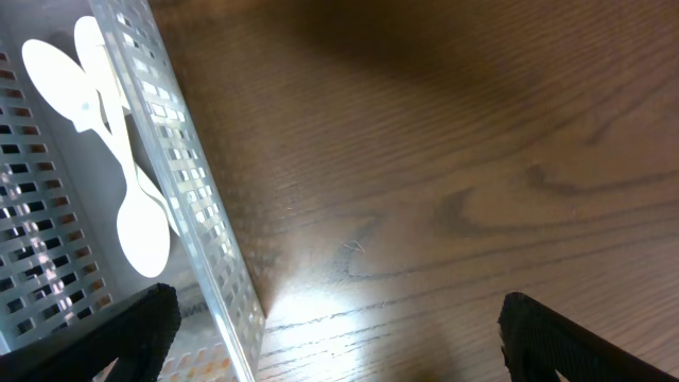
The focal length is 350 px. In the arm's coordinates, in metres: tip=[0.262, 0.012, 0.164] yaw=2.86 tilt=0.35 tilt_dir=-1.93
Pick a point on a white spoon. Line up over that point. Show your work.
White spoon: pixel (57, 75)
Going straight down, the gripper lands at: (330, 217)
Error right in the image ≈ -0.193 m
Error up in the image ≈ 0.101 m
Image right, in the arm's axes = (cos(yaw), sin(yaw)) = (cos(2.86), sin(2.86)) = (-0.961, 0.278)
Image up, in the arm's axes = (-sin(yaw), cos(yaw)) = (-0.278, -0.961)
Move = error right · image right + error up · image up = -0.193 · (-0.961, 0.278) + 0.101 · (-0.278, -0.961) = (0.157, -0.151) m
New position = tip + move = (0.262, 0.012) + (0.157, -0.151) = (0.419, -0.139) m
Length of the move = √(0.157² + (-0.151)²) = 0.218 m
Lined up before the move (within 0.02 m)? 0.218 ≥ 0.02, so no
